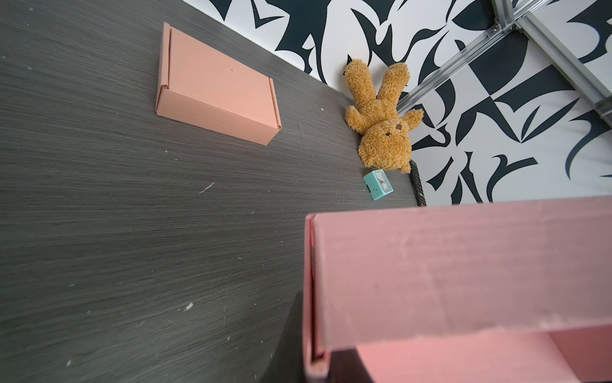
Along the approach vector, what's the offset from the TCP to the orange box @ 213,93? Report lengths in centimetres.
22.5 centimetres
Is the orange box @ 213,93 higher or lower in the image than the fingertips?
higher
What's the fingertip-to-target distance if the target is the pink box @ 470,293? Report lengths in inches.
2.5 inches
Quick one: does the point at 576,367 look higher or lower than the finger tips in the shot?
lower
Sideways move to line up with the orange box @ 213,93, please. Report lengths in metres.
left: 0.122 metres
